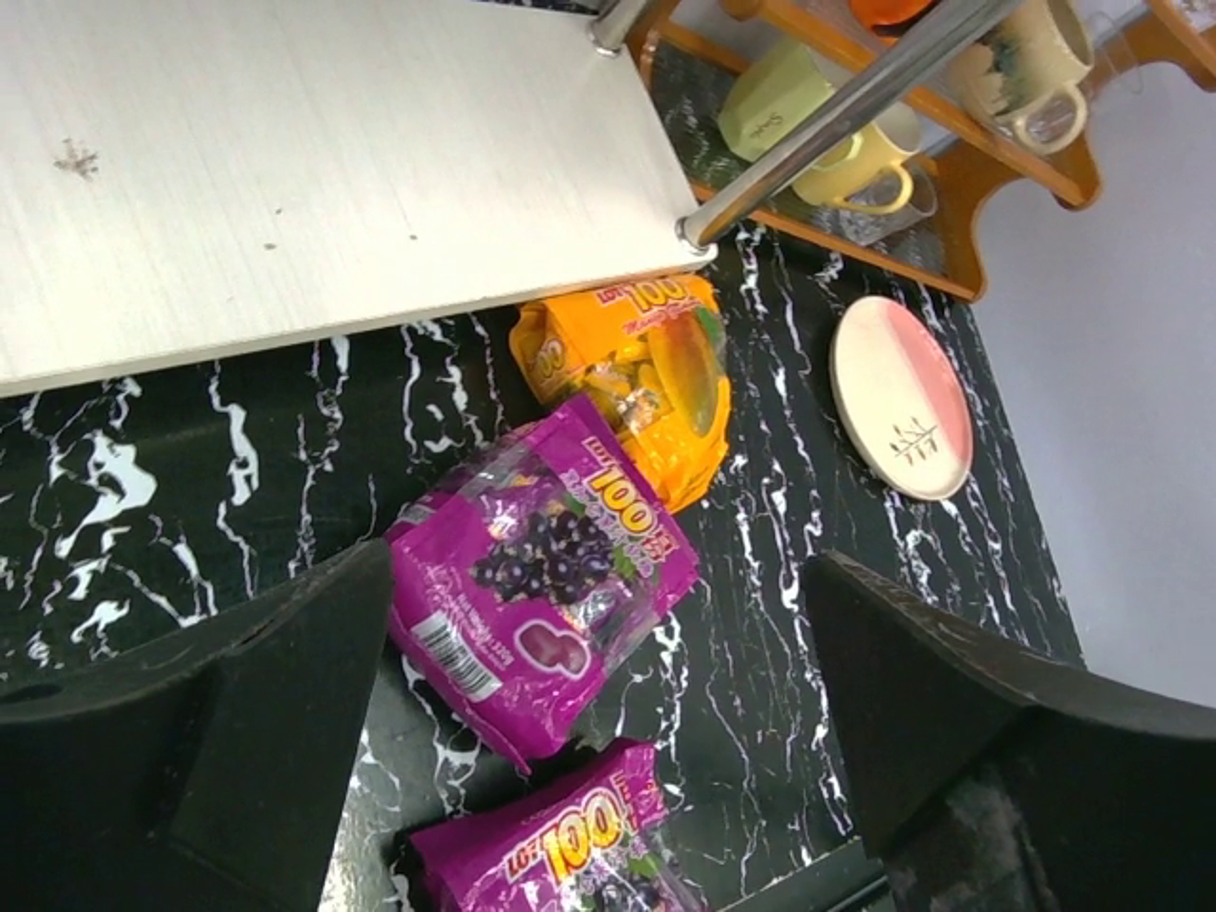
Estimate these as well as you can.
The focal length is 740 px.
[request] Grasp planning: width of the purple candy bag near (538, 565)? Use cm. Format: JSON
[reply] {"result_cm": 15.9}
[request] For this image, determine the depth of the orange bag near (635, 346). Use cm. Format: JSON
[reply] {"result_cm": 44.9}
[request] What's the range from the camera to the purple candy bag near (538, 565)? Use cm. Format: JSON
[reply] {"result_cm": 37.6}
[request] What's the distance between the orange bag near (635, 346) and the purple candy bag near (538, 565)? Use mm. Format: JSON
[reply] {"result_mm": 151}
